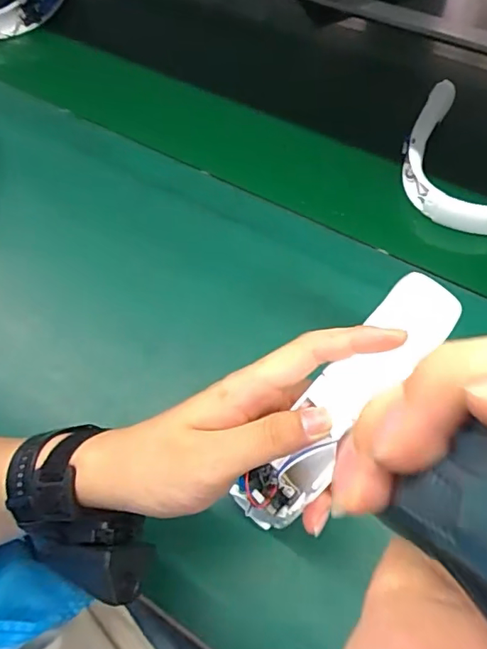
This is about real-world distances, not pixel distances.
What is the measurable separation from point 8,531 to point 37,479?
0.09 metres

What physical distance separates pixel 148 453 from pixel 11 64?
0.82m

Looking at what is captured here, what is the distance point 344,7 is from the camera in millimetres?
774

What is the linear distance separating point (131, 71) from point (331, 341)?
66.7 cm

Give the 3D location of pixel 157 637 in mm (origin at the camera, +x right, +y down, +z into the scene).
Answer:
(-79, 293, 519)

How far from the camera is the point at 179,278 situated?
61.6 centimetres

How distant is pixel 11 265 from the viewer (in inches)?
25.01

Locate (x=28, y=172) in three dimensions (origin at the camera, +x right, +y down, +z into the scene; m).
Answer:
(-0.284, -0.205, 0.661)

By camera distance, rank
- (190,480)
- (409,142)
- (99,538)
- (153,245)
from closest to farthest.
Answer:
1. (190,480)
2. (99,538)
3. (409,142)
4. (153,245)

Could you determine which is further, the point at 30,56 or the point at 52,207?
the point at 30,56

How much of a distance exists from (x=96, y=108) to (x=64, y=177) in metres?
0.19

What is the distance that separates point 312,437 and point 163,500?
0.08m

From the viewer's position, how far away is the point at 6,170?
2.175ft

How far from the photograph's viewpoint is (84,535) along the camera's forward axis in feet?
1.06

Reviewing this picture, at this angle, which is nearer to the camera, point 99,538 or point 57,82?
point 99,538

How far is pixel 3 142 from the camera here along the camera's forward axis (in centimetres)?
67.7

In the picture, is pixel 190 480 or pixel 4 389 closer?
pixel 190 480

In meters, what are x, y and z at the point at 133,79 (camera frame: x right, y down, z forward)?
(-0.171, -0.382, 0.744)

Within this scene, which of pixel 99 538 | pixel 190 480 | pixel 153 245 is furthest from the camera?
pixel 153 245

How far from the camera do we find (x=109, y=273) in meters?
0.63

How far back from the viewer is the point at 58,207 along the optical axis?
649mm

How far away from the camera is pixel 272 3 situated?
2.822 feet

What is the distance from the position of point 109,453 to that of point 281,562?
20.8 cm
